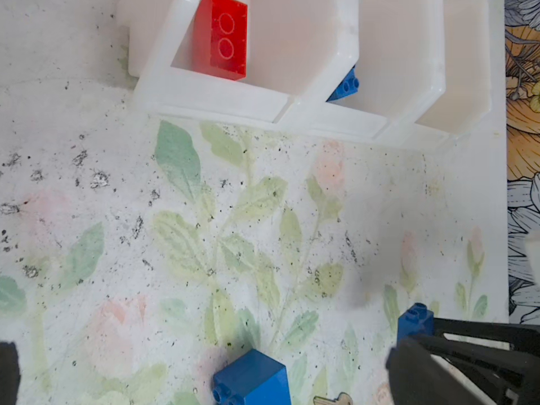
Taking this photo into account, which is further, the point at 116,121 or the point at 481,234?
the point at 481,234

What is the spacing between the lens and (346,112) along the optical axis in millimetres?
295

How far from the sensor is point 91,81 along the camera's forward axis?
7.75 inches

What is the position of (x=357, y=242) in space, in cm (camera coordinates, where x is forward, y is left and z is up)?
(38.7, -7.9, -3.3)

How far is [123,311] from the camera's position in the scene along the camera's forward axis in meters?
0.22

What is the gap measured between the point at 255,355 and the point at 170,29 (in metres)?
0.22

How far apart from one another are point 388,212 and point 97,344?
12.33 inches

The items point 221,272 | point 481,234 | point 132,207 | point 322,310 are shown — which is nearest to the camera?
point 132,207

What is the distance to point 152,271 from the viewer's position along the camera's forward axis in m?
0.23

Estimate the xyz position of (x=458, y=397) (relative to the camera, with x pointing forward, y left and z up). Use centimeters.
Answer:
(8.8, -3.6, -3.5)

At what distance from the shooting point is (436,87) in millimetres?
319

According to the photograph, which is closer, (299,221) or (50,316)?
(50,316)

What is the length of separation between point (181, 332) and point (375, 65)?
0.26 metres

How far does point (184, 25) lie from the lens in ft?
0.53

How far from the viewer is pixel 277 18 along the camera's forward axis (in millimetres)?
259

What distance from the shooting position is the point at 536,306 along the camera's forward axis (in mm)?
728

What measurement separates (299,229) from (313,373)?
11.2 cm

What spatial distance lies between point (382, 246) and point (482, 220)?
0.27 meters

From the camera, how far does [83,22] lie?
191 mm

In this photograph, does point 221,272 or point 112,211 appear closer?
point 112,211

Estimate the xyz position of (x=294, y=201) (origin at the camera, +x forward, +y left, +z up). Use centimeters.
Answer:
(32.1, -1.7, 0.2)

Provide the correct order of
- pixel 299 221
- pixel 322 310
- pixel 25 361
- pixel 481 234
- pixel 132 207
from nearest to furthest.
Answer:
pixel 25 361, pixel 132 207, pixel 299 221, pixel 322 310, pixel 481 234

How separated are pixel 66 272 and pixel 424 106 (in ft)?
0.96
